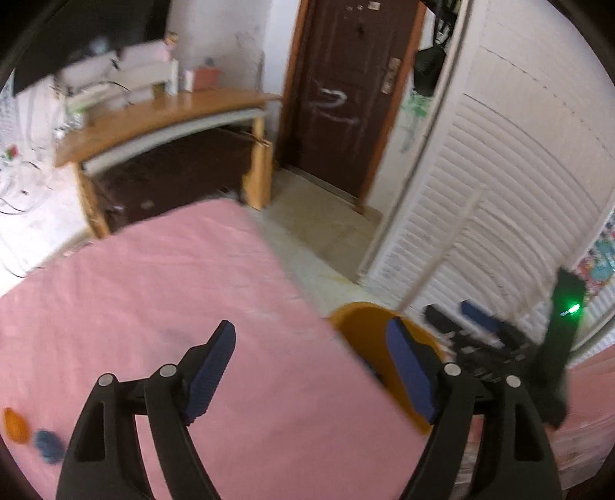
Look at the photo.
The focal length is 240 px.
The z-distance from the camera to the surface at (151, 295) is 19.0 centimetres.
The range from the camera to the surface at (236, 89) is 117.2 centimetres.
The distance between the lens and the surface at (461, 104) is 51.0 centimetres.
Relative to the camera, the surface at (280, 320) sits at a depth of 20.3 centimetres.
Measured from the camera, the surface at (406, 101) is 108.0 centimetres away.
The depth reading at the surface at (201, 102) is 88.0 centimetres.
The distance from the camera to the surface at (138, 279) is 19.7 centimetres.
